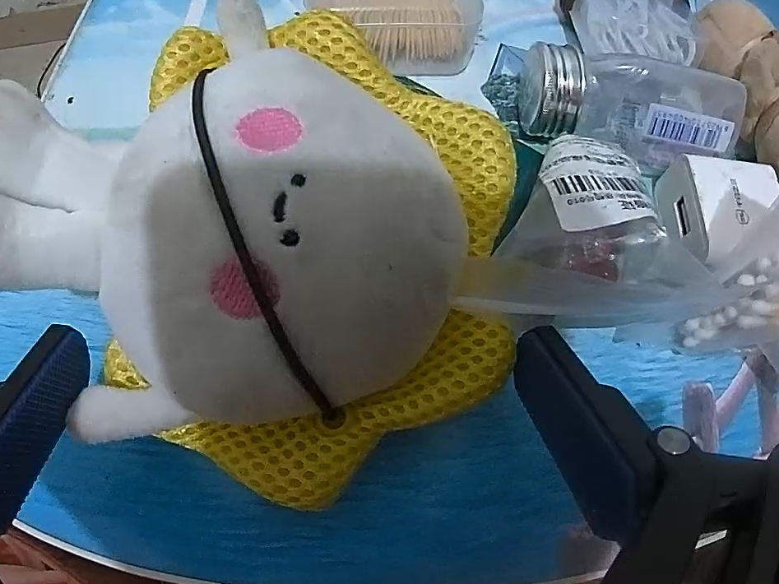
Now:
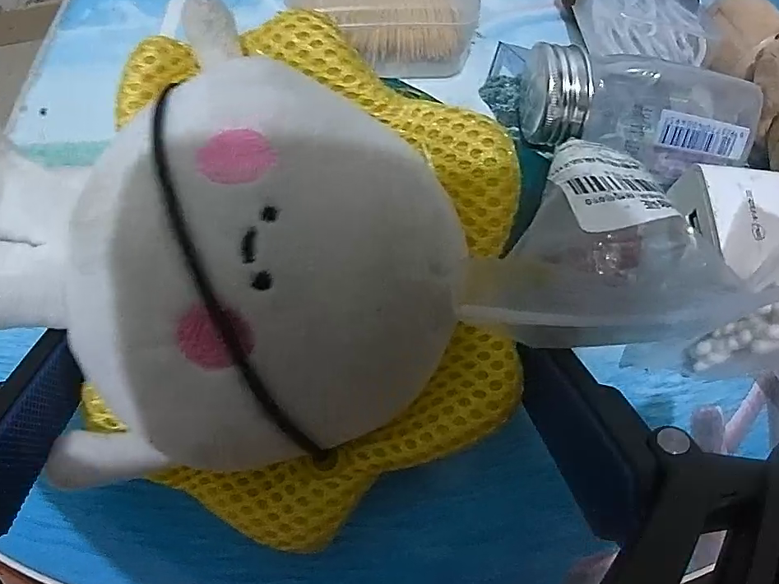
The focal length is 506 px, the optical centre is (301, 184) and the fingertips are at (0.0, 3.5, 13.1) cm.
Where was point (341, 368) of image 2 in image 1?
[351, 318]
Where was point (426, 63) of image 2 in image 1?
[432, 62]
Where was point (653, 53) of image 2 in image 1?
[644, 53]
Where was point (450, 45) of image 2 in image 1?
[455, 45]
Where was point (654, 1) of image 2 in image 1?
[646, 6]
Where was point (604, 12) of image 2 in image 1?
[598, 16]
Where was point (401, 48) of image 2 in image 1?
[409, 47]
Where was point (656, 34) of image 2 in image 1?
[648, 36]
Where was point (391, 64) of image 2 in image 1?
[400, 62]
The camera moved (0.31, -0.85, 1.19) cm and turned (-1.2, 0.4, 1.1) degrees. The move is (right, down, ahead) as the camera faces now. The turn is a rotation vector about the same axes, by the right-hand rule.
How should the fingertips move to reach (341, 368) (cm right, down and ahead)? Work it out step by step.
Same point in image 1: (351, 318)
Lens distortion: too large to triangulate
Estimated depth ≈ 8.2 cm
Right of the camera = (x - centre x) × depth / focal length = (341 - 301) × 8.2 / 506 = 0.6 cm
Down from the camera = (y - centre y) × depth / focal length = (368 - 184) × 8.2 / 506 = 3.0 cm
Offset = (right, down, depth) - fingertips = (0.6, 3.0, 8.2) - (0.0, 3.5, 13.1) = (0.6, -0.5, -4.9) cm
Would the fingertips close on that exact spot? maybe
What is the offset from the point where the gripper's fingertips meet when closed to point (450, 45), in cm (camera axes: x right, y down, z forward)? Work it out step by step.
Same point in image 1: (455, 45)
Lens distortion: too large to triangulate
Estimated depth ≈ 15.6 cm
Right of the camera ≈ 4.9 cm
Down from the camera ≈ -4.6 cm
Offset = (right, down, depth) - fingertips = (4.9, -4.6, 15.6) - (0.0, 3.5, 13.1) = (4.9, -8.1, 2.5) cm
Would the fingertips close on that exact spot? no
